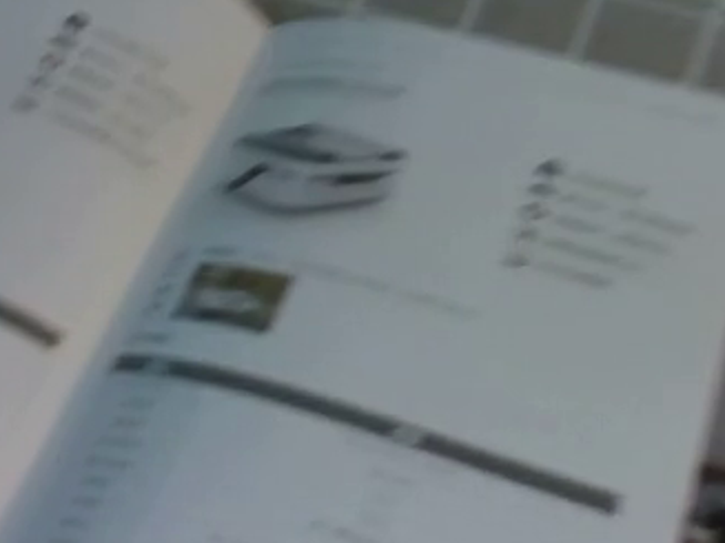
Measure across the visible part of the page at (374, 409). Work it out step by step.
Actual size ≈ 19.2 cm
Edge pixels: (121, 342), (685, 492)
Apparent size = √((685 − 121)² + (492 − 342)²) = 584 px
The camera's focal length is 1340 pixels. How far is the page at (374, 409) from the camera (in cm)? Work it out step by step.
Depth = focal length × actual size ÷ apparent size = 1340 × 19.2 ÷ 584 = 44.1 cm
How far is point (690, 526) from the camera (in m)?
0.41
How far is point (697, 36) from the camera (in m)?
0.54
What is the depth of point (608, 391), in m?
0.43
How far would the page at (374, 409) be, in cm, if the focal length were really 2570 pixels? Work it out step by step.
Depth = focal length × actual size ÷ apparent size = 2570 × 19.2 ÷ 584 = 84.5 cm
